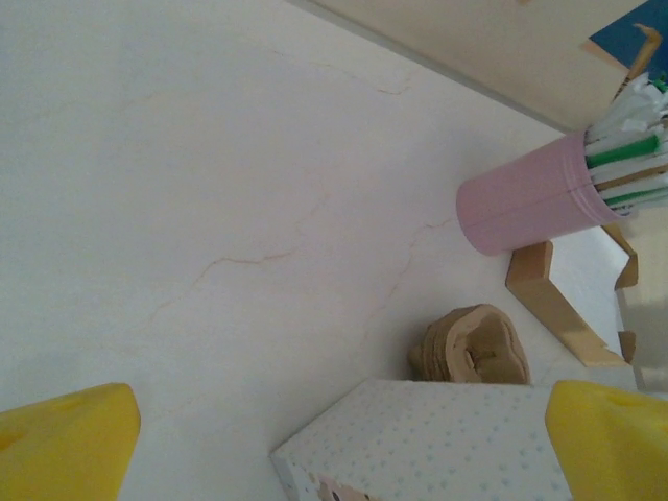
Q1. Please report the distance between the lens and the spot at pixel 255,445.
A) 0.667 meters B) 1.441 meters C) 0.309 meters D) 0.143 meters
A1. C

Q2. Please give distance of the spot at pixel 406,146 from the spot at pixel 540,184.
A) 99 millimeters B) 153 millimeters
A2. B

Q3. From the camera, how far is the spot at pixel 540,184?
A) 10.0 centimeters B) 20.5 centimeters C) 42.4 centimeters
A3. C

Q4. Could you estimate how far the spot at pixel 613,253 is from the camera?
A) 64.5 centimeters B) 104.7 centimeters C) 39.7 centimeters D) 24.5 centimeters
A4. A

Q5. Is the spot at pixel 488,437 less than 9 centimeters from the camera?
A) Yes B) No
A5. B

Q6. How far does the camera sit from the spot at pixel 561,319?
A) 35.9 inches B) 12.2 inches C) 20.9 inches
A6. C

